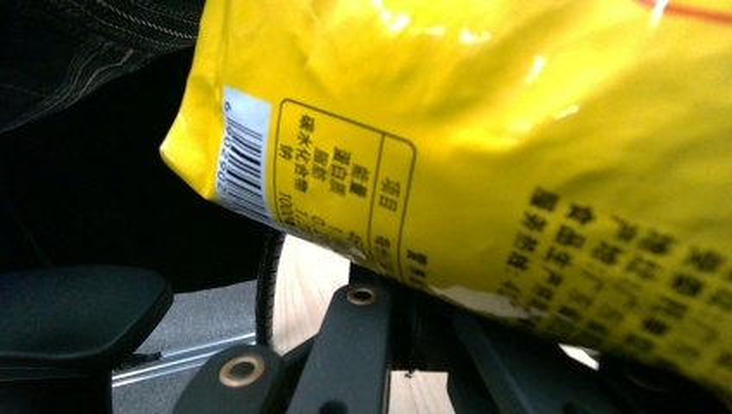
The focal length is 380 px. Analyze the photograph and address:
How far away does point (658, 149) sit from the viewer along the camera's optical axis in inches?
1.78

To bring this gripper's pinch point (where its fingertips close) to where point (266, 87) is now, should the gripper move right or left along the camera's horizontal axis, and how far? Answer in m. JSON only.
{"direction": "left", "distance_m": 0.026}

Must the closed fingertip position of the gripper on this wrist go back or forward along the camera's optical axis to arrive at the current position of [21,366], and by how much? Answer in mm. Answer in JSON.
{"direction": "forward", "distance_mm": 105}

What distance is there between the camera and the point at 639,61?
0.045m

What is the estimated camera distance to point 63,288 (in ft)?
0.880

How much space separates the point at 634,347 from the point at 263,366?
0.181 feet

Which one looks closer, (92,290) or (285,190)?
(285,190)

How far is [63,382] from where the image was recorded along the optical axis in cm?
26.9

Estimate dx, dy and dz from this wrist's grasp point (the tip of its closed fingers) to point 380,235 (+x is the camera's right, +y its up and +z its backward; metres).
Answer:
(-0.006, 0.002, 0.048)

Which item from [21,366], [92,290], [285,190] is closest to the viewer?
[285,190]

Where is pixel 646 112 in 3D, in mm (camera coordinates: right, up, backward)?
(34, 11, -45)

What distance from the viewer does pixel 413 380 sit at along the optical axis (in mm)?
225

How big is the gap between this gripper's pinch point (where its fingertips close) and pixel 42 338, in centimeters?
24.6

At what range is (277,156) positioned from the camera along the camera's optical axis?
67mm

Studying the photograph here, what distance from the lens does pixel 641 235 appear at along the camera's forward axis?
4.7 cm

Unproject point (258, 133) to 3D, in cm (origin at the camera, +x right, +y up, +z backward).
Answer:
(-1.9, 1.3, -6.8)

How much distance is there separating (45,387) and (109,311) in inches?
3.14

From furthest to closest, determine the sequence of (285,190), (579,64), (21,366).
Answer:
(21,366)
(285,190)
(579,64)

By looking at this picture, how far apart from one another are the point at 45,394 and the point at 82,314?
0.076m

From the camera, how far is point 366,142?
5.9cm

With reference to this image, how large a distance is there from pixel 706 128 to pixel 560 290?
2.6 cm

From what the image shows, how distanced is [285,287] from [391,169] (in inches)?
11.19

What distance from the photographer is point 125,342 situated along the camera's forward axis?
23.3cm

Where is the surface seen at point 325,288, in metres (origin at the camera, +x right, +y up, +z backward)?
(-0.034, -0.069, -0.315)

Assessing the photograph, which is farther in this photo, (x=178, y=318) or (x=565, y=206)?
(x=178, y=318)

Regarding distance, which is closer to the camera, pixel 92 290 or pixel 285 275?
pixel 92 290

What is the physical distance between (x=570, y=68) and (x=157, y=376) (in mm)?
1304
